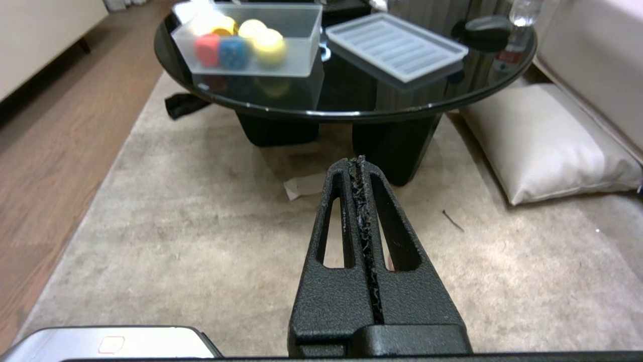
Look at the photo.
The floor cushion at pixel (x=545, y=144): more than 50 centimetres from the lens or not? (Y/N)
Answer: Y.
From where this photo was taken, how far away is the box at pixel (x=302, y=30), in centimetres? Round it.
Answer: Approx. 69 centimetres.
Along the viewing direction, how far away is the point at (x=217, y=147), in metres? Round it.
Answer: Approx. 1.10 metres.
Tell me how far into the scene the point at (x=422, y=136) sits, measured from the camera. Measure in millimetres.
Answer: Approx. 781 millimetres.
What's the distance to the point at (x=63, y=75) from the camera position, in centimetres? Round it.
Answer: Approx. 149 centimetres.
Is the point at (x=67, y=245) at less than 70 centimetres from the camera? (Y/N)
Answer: N.
